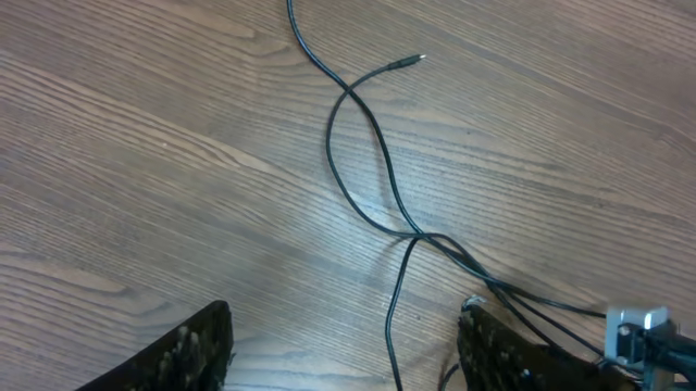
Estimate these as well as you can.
So how far away from us is point x=94, y=153 in this picture? Answer: 337 millimetres
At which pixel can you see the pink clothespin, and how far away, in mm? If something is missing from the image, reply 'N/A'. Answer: N/A
Find the distance between the worktop seen at x=129, y=129 and the camera. If something is missing from the image, reply 'N/A'. Answer: 343 millimetres
Has point x=75, y=366 got more than 200 millimetres of space between it and the camera? (Y/N) Answer: Y
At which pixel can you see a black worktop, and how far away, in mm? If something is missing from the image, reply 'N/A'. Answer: N/A
